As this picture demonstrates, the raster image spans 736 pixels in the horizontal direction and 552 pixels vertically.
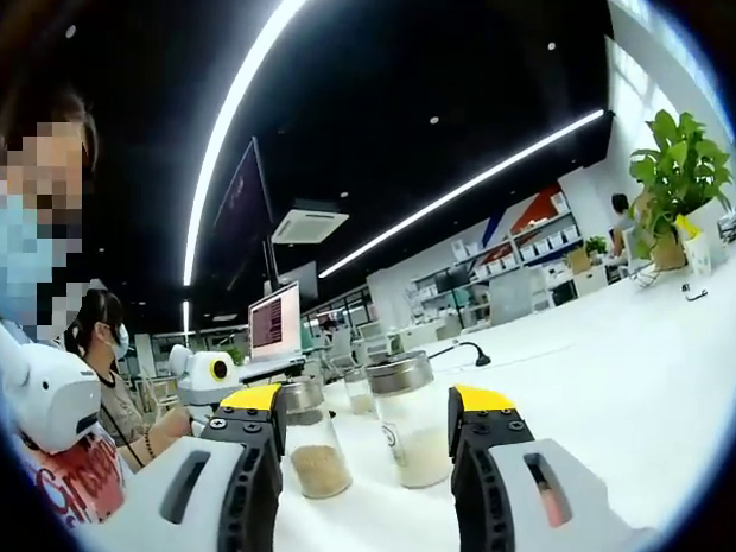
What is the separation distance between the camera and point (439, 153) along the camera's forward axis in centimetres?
284.8

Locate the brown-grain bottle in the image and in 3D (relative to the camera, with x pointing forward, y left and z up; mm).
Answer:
(306, 452), at (177, 54, -156)

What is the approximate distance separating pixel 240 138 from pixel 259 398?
7.917 ft

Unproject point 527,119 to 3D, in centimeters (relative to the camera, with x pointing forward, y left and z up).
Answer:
(231.8, -209.5, 206.2)

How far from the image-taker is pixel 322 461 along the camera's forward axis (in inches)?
7.00

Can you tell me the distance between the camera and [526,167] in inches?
142.87

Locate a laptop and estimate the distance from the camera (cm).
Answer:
(274,324), 83.5 cm

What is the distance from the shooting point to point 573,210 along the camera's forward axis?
3.43 meters

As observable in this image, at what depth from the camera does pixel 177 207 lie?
2.26m

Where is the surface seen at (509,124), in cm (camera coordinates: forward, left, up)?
(241.0, -182.0, 195.5)

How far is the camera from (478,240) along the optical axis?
5.14 meters

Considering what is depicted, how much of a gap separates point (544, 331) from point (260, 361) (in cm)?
94.5

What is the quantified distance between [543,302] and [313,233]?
3.17 m

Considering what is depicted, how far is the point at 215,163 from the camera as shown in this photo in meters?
1.76

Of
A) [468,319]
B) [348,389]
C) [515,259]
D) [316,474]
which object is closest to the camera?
[316,474]

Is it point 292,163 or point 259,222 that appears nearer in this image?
point 259,222

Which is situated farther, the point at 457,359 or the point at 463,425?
the point at 457,359

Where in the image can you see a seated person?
[105,378]

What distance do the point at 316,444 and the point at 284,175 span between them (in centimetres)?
276.1

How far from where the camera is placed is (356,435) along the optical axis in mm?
325
